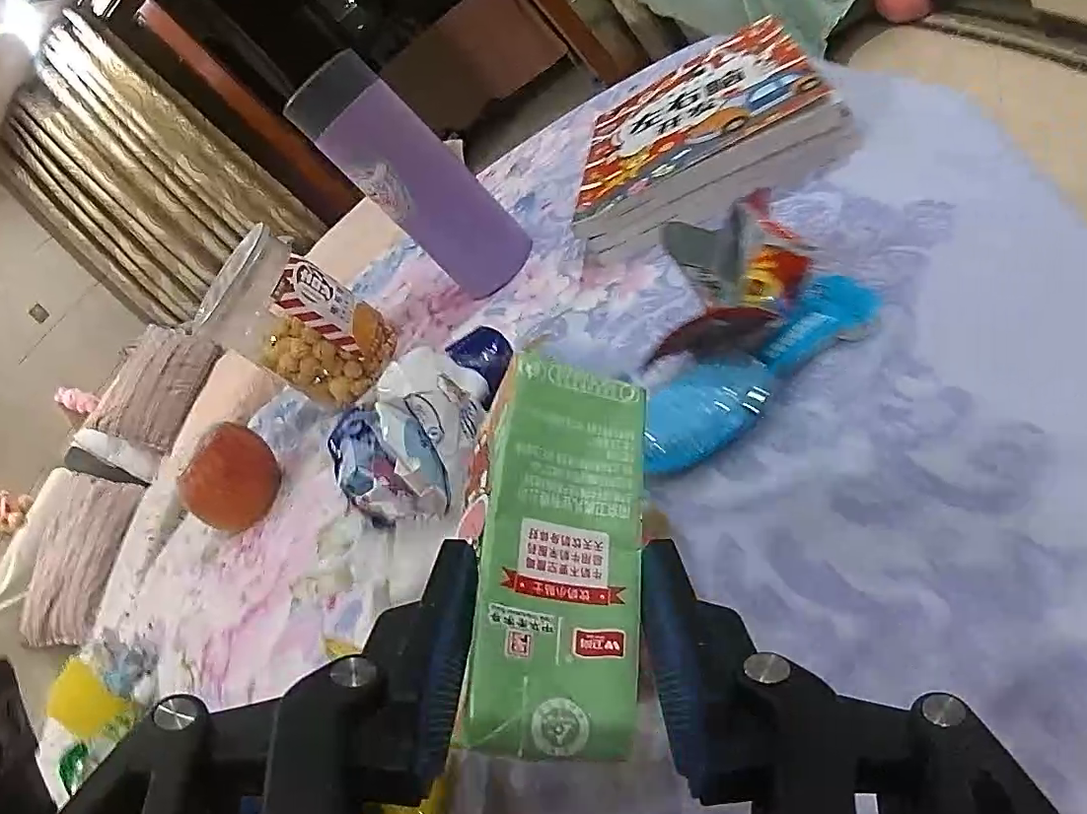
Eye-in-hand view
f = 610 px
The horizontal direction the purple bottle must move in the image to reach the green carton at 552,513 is right.
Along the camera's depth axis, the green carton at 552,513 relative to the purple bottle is closer.
